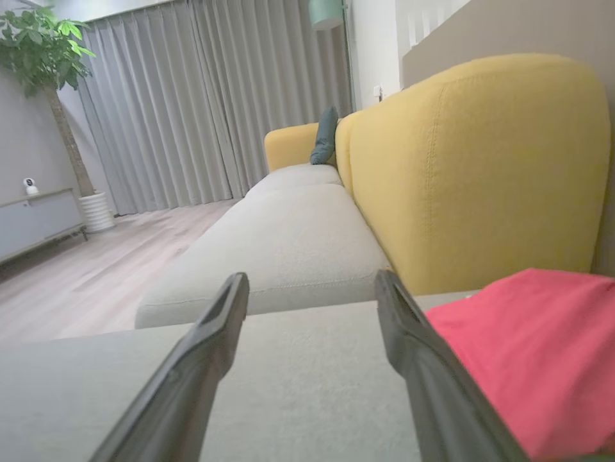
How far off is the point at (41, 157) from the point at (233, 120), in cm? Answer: 187.6 centimeters
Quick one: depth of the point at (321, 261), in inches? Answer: 26.0 inches
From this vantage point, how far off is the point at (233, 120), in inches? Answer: 146.1 inches
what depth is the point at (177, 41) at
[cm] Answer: 347.3 centimeters
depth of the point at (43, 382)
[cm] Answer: 36.3 centimeters
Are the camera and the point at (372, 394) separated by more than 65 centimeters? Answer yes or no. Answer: no
